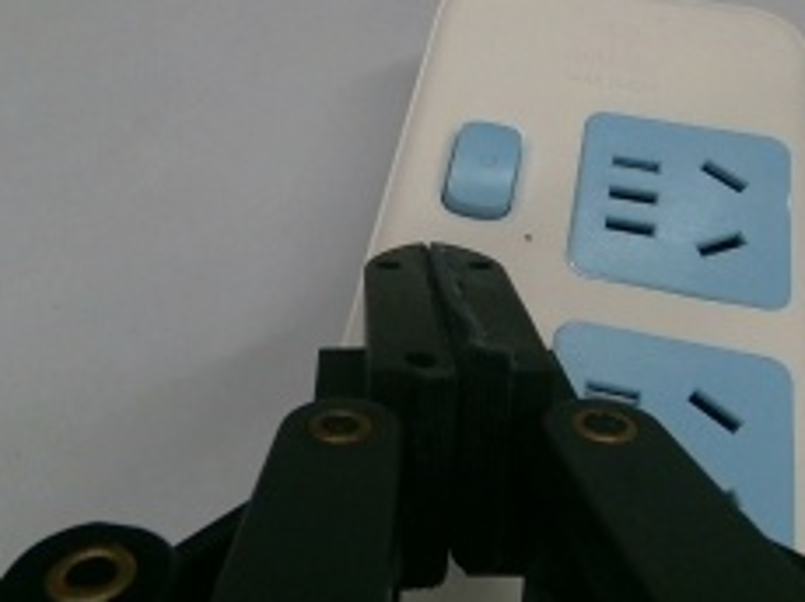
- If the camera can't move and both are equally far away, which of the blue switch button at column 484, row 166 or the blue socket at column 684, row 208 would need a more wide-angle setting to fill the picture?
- The blue socket.
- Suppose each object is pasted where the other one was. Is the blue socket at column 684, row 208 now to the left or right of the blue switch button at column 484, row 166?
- Left.
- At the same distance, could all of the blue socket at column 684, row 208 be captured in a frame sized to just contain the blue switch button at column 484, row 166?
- No.
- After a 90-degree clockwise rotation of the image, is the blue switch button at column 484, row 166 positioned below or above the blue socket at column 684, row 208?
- Above.
